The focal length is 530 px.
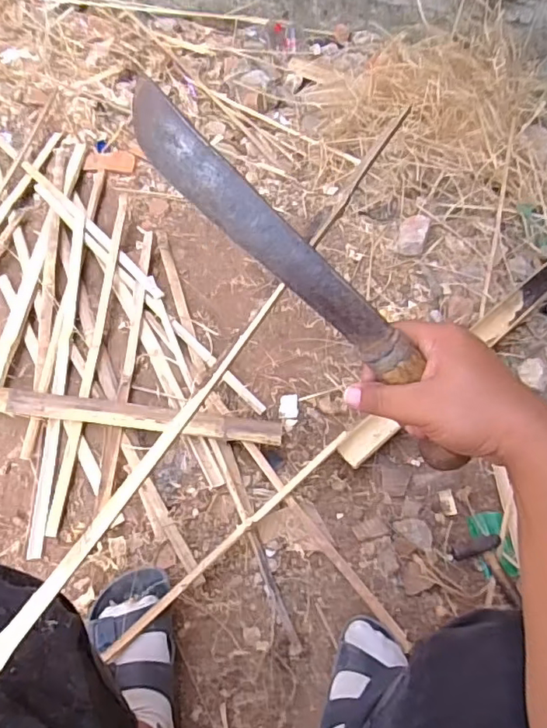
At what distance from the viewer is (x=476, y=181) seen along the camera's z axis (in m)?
1.316

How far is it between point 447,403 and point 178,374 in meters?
0.689

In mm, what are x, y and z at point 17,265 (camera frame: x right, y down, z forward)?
(-529, -203, 1100)

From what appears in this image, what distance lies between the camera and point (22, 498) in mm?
831

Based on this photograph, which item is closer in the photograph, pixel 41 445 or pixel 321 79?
pixel 41 445

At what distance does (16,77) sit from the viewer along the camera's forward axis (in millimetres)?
1472

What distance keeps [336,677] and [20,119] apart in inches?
57.54

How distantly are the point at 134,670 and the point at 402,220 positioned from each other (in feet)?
3.461

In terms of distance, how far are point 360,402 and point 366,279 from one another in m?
0.839

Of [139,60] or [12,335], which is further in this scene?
[139,60]

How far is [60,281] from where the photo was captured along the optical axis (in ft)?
3.486

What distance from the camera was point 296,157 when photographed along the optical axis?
1378mm

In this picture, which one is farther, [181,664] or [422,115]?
[422,115]

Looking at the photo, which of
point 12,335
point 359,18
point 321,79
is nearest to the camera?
point 12,335

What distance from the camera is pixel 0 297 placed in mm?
1057

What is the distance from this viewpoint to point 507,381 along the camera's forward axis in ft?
1.109

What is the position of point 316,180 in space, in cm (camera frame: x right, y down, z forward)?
(10.9, -46.4, 134.4)

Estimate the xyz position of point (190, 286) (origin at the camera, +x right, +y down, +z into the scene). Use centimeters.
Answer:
(-17.5, -16.3, 112.4)

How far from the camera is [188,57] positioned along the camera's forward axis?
156.7 centimetres

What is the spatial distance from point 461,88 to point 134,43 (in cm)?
92.8

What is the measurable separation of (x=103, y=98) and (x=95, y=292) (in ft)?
2.165

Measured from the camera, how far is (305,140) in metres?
1.381

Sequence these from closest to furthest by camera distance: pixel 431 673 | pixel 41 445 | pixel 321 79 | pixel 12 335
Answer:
pixel 431 673 < pixel 41 445 < pixel 12 335 < pixel 321 79
